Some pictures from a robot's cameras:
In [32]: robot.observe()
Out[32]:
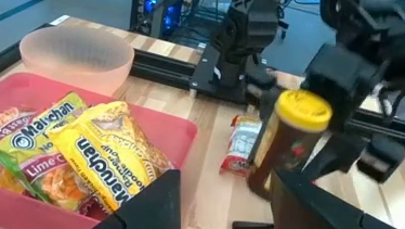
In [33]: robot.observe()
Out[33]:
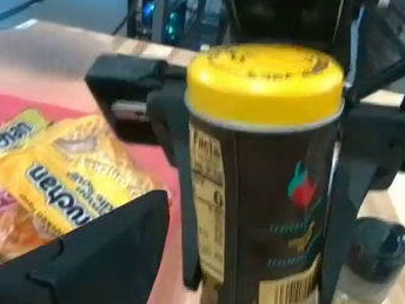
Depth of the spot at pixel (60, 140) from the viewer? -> 34 cm
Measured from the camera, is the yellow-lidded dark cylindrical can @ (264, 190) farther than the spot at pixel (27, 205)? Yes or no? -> no
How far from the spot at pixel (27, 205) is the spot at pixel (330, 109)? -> 25 cm
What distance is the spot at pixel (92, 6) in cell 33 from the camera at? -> 334 cm
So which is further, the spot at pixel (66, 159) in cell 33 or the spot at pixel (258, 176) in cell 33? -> the spot at pixel (66, 159) in cell 33
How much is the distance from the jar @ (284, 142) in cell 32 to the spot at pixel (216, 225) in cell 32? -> 15 cm
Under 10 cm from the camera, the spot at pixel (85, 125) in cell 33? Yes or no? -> no
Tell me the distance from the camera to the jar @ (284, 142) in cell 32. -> 32 cm
